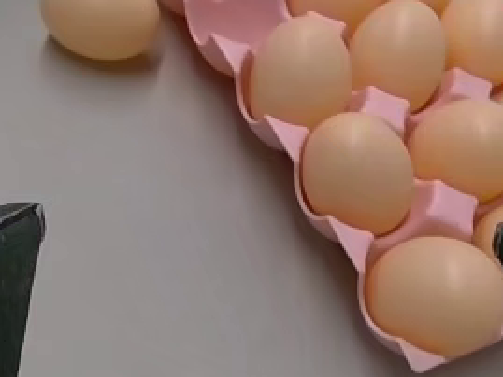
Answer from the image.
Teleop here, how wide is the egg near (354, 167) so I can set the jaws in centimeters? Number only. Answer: 3.9
